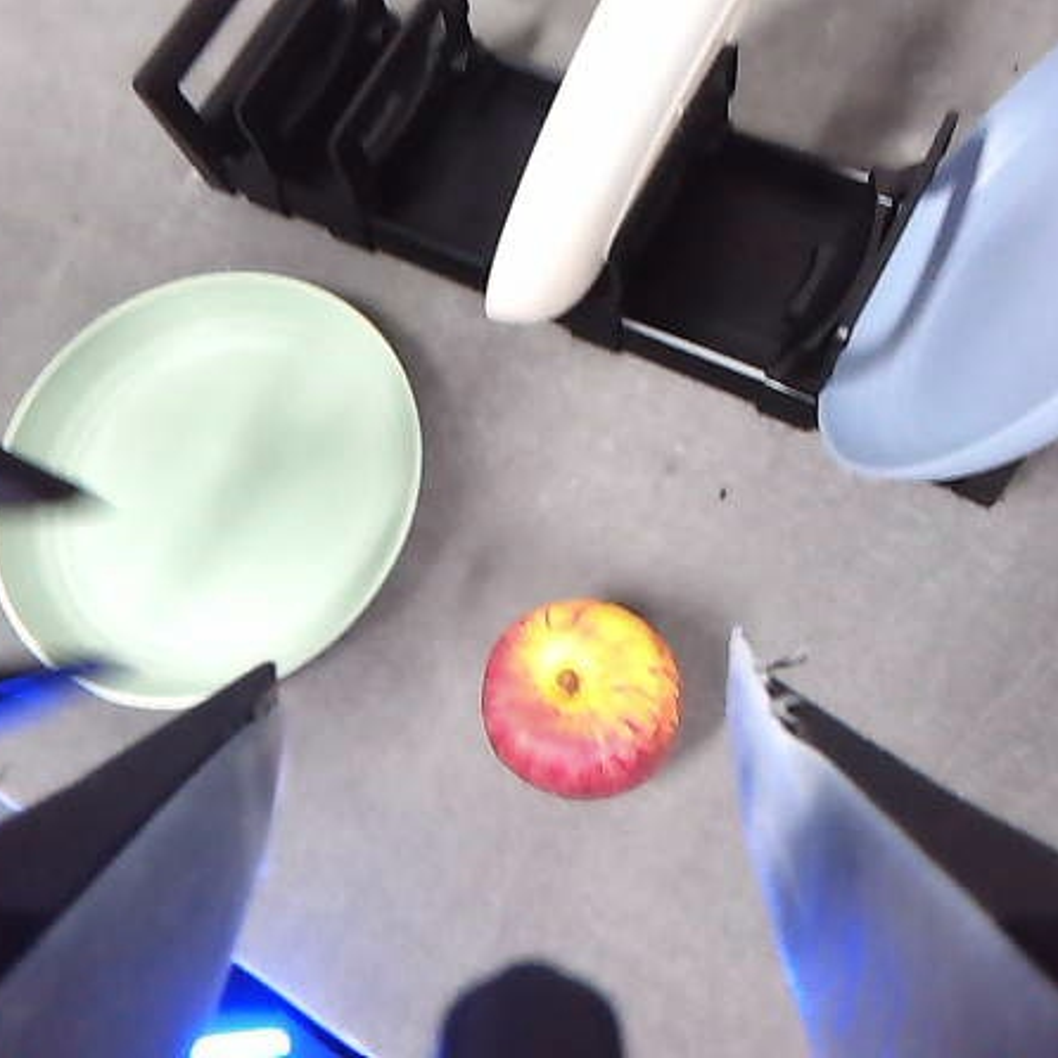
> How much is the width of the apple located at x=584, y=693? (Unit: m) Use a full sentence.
The width of the apple located at x=584, y=693 is 0.07 metres.
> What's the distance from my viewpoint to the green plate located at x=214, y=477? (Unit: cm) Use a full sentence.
The green plate located at x=214, y=477 sits 49 centimetres from the camera.
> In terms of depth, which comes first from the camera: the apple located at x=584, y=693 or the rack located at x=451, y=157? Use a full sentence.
Of the rack located at x=451, y=157 and the apple located at x=584, y=693, the one nearer the lens is the apple.
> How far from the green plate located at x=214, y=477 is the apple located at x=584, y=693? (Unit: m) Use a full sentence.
As the crow flies, the apple located at x=584, y=693 to the green plate located at x=214, y=477 is 0.21 metres.
